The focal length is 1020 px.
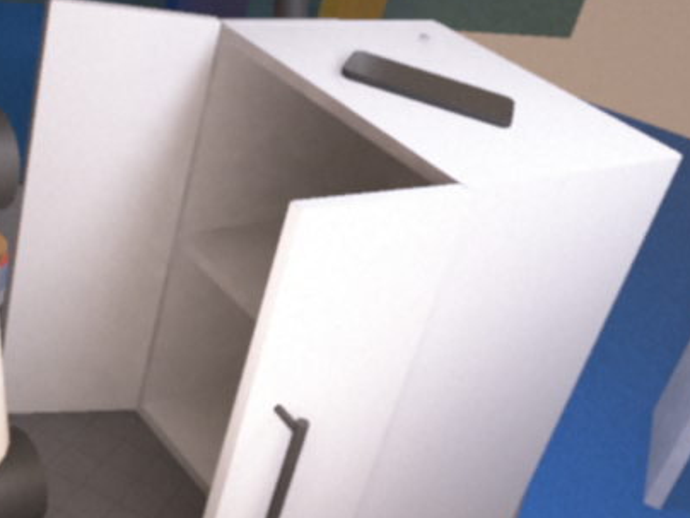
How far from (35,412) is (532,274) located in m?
0.58

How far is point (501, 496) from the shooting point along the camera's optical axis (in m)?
1.14

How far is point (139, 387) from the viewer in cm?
117.3

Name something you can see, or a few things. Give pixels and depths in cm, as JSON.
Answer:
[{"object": "phone", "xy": [429, 89], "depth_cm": 92.8}]

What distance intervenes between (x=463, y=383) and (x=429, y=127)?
0.781 ft

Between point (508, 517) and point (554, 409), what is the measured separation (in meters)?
0.16

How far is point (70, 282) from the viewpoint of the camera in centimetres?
106.1

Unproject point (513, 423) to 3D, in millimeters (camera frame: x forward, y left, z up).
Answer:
(1056, -170, -166)

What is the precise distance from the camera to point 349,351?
78.3cm

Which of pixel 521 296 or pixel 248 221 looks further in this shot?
pixel 248 221

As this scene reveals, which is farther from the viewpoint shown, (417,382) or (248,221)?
(248,221)

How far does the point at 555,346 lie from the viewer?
1.02 m

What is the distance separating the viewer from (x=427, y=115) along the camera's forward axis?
89.2 centimetres

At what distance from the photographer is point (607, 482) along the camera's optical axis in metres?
2.58

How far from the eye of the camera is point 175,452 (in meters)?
1.14

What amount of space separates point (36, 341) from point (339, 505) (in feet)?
1.30

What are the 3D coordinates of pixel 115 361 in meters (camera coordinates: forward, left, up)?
(1.139, 0.258, -0.115)
